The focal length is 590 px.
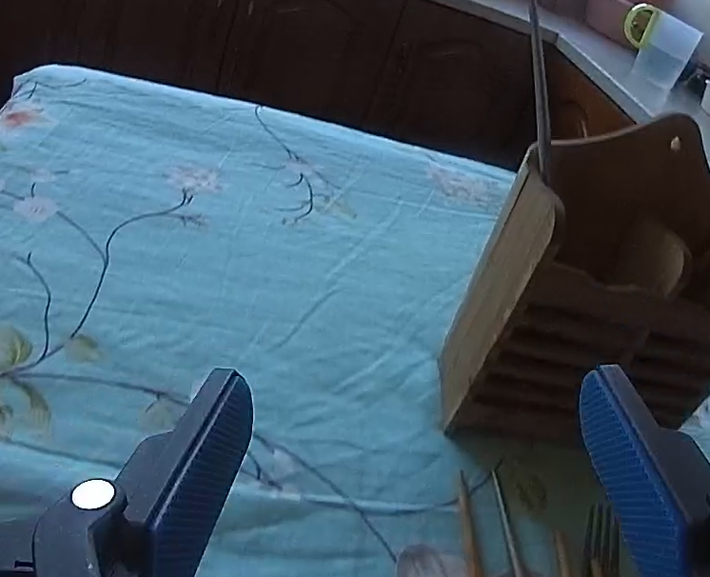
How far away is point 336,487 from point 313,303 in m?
0.123

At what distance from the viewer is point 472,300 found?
0.308 meters

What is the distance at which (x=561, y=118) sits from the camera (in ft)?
3.712

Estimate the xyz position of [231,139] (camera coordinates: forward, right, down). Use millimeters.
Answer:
(467, -104, -121)

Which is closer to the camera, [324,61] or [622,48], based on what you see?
[324,61]

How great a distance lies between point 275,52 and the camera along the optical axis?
1.210 meters

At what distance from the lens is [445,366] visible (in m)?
0.330

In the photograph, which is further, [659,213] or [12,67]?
[12,67]

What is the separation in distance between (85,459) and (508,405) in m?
0.205

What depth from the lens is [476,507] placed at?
269 millimetres

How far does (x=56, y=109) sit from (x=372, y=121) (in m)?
0.987

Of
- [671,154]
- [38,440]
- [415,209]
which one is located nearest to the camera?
[38,440]

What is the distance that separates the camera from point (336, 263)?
1.270 feet

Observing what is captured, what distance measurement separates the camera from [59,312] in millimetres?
282

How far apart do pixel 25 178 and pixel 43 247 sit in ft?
0.245

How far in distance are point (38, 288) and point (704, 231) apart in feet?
1.213

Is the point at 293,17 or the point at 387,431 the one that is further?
the point at 293,17

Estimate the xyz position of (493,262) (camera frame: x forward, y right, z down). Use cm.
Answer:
(29.0, 7.0, -1.3)

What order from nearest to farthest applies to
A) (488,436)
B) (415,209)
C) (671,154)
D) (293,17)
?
(671,154) < (488,436) < (415,209) < (293,17)

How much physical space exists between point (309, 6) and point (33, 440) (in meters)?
1.134

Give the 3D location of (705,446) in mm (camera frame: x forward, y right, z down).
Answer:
(341, 236, 115)

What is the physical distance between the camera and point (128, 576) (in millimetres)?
69

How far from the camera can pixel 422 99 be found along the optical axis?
1299 mm
